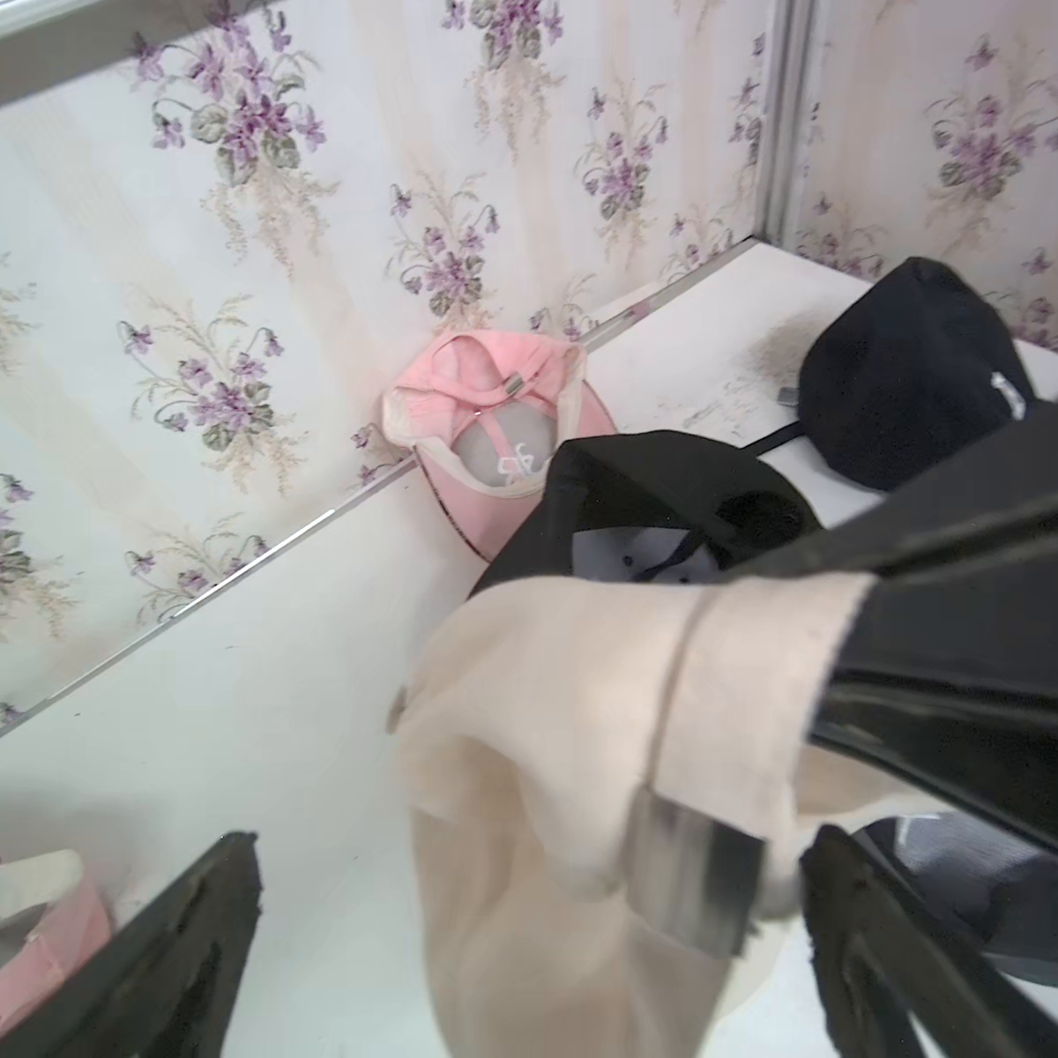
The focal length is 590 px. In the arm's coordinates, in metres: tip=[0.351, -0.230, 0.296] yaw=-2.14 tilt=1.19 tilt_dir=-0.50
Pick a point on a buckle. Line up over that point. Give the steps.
Buckle: at (694, 868)
Spot straight below the gripper: (535, 860)
Error right in the image: about 0.024 m
Error up in the image: about -0.005 m
Image right, in the arm's axes = (cos(yaw), sin(yaw)) = (cos(-2.14), sin(-2.14)) = (-0.539, -0.842)
Image up, in the arm's axes = (-sin(yaw), cos(yaw)) = (0.842, -0.539)
Move = error right * image right + error up * image up = 0.024 * (-0.539, -0.842) + (-0.005) * (0.842, -0.539) = (-0.017, -0.018) m
New position = tip + move = (0.351, -0.230) + (-0.017, -0.018) = (0.334, -0.248) m
Distance to move = sqrt((-0.017)^2 + (-0.018)^2) = 0.025 m
Already lined up (within 0.02 m)? 0.025 >= 0.02, so no
